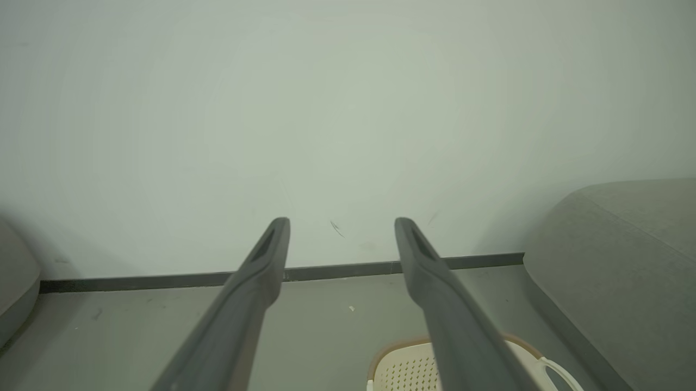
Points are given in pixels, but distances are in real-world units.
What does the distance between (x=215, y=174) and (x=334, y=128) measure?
10.88 inches

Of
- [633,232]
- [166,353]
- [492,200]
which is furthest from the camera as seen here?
[492,200]

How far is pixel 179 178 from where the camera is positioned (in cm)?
56.6

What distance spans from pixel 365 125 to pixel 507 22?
0.323 m

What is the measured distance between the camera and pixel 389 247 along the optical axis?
707 millimetres

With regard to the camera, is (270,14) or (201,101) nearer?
(270,14)

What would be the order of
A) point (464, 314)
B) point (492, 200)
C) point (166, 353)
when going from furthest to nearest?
point (492, 200) > point (166, 353) > point (464, 314)

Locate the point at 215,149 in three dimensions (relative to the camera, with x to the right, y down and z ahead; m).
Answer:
(-0.274, -0.083, 0.545)

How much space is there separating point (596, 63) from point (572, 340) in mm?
572

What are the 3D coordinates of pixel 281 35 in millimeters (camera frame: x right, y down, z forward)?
(-116, -274, 461)

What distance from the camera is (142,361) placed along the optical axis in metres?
0.520

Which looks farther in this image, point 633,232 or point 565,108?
point 565,108

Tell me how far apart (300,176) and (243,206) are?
15.4 centimetres

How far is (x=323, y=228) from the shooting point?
2.175 ft

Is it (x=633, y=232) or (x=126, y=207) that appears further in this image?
(x=126, y=207)

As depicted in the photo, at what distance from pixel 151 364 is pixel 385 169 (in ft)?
2.087

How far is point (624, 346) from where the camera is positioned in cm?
39.2

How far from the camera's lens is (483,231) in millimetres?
713

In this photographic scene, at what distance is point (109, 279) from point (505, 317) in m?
1.010

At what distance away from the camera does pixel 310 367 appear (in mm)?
523

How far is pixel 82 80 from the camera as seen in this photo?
458 millimetres

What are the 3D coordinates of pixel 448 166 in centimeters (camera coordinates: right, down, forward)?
(23.5, -5.2, 61.1)

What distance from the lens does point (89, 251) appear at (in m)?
0.623
